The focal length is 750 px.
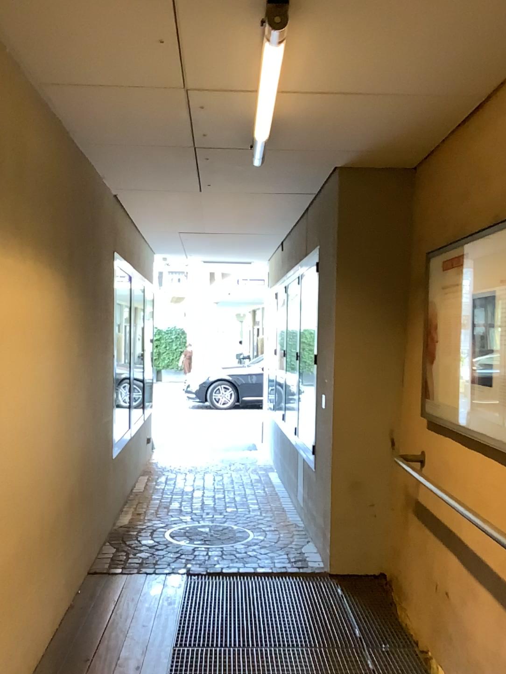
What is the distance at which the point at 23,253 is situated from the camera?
10.1 ft

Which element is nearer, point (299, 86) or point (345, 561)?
point (299, 86)

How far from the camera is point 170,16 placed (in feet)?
8.22

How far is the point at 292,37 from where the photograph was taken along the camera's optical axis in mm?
2627

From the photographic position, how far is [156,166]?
15.6ft

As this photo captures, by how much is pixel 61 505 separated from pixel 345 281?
7.34 ft

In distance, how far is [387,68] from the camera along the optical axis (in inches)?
116

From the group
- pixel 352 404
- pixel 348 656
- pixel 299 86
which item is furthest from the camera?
pixel 352 404

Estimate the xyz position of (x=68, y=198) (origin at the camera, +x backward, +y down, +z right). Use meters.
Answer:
(-3.97, -0.73, -0.97)

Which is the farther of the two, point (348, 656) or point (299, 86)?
point (348, 656)

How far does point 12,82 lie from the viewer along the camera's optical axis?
2959 millimetres

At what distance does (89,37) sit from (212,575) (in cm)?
313

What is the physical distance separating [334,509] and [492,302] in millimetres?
2132

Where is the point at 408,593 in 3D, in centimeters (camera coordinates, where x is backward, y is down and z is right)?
(-404, 141, 85)

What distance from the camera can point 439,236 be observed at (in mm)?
4015

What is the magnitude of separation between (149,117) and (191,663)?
2.57 metres

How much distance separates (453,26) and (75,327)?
2.54 meters

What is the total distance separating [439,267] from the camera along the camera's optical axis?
3889 millimetres

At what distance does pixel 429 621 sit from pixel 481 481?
0.96 metres

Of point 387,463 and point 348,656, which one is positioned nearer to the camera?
point 348,656

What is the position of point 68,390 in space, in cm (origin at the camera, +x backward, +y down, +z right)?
(-401, 29, -99)

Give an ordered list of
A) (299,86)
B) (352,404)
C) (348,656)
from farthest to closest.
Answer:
1. (352,404)
2. (348,656)
3. (299,86)

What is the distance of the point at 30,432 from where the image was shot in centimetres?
318
